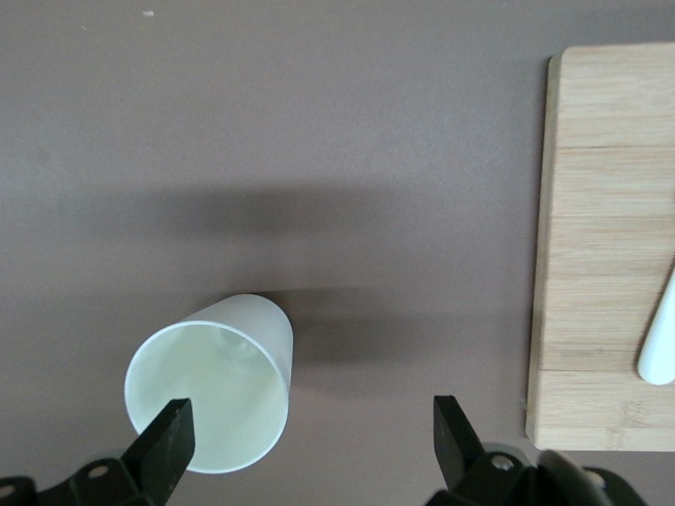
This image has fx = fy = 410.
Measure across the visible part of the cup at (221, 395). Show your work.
True span ~ 7.6 cm
Endpoints: (184, 318), (254, 462)
Span in pixels = sqrt((254 - 184)**2 + (462 - 318)**2) = 160 px
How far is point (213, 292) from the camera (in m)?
0.26
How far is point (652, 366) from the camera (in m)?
0.23
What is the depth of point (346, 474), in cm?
27.7
